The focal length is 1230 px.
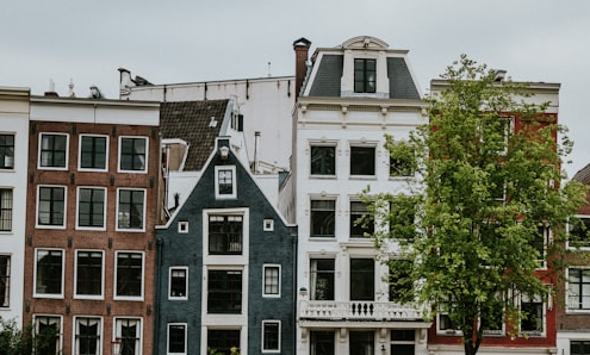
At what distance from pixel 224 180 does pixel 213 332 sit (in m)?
7.54

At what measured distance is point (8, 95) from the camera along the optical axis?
61057mm

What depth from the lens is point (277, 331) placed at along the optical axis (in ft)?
198

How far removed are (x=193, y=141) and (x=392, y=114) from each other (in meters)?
19.5

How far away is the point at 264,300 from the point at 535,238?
46.2 feet

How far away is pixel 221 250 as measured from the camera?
6115 cm

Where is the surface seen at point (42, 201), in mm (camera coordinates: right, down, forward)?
(-12302, 1208, 61144)

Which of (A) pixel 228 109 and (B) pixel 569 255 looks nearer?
(B) pixel 569 255

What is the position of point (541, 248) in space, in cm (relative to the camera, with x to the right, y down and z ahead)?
(1154, 331, 5697)

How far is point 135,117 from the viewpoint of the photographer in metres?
61.9

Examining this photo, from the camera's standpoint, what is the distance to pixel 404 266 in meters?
53.6

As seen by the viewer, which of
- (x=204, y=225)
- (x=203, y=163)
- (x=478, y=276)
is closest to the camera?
(x=478, y=276)

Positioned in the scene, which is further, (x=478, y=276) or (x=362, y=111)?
(x=362, y=111)

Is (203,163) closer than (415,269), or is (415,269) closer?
(415,269)

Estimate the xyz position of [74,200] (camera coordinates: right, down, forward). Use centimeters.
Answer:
(-1076, 115, 6116)

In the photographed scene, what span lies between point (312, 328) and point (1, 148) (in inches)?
691

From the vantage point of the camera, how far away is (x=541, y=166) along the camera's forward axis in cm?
5387

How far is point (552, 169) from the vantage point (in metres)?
53.9

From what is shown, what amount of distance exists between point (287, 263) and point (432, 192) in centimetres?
1025

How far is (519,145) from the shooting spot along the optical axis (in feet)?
177

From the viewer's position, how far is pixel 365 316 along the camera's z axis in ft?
195

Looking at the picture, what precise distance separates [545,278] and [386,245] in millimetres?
8090

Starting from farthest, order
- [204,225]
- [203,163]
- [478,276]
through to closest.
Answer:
1. [203,163]
2. [204,225]
3. [478,276]
